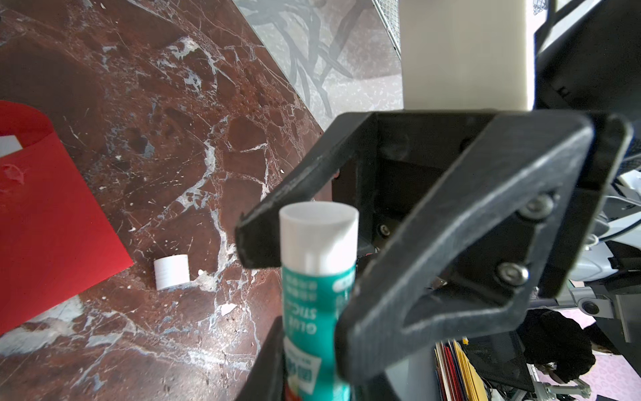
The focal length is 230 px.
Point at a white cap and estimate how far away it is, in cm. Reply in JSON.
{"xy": [172, 266], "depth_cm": 18.2}
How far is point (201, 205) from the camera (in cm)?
24.0
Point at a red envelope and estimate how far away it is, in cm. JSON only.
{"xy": [63, 251], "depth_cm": 15.3}
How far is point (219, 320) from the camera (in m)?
0.216
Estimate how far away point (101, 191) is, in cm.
18.1
